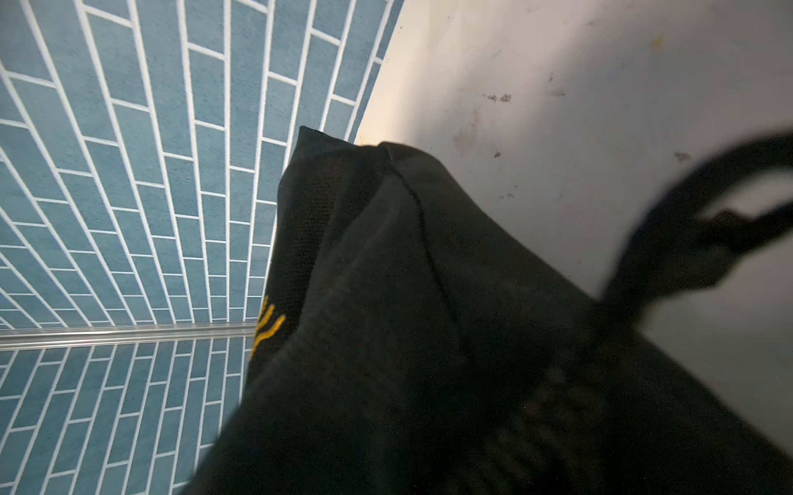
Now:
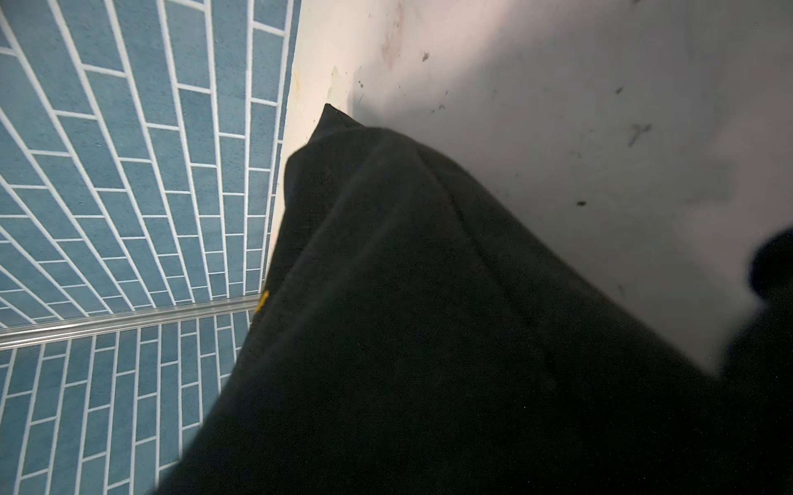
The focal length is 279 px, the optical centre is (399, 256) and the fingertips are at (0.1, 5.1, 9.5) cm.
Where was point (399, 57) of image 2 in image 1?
[471, 149]
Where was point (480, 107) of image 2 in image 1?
[546, 202]
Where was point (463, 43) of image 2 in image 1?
[534, 152]
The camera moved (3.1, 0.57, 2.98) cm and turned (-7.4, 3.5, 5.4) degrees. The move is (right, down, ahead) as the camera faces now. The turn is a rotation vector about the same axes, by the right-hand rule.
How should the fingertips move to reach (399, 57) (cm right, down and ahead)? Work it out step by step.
Same point in image 1: (471, 149)
Lens distortion: small
Without the rotation = (471, 149) rotated by (7.4, -3.5, -5.4) degrees = (444, 101)
Disparity in x = 444 - 399 = 45 px
Pixels from centre = 444 - 399 = 45 px
Depth = (focal length · move right - pixels from centre · move ahead) / disparity = (279 · 3.1 - 45 · 2.98) / 45 = (864.9 - 134.1) / 45 = 730.8 / 45 = 16.2 cm
Right of the camera ≈ 0.0 cm
Down from the camera ≈ -10.8 cm
From the fingertips = (right, down, depth) - fingertips = (0.0, -10.8, 16.2) - (0.1, 5.1, 9.5) = (-0.1, -15.9, 6.7) cm
Is that point where the fingertips would close? no
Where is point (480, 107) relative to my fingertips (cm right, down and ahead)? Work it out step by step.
Same point in image 1: (546, 202)
Lens distortion: small, but non-square pixels can throw off triangulation
Estimated depth ≈ 11.5 cm
Right of the camera ≈ 3.3 cm
Down from the camera ≈ -5.8 cm
From the fingertips = (right, down, depth) - fingertips = (3.3, -5.8, 11.5) - (0.1, 5.1, 9.5) = (3.2, -10.9, 2.0) cm
Is that point where the fingertips would close? no
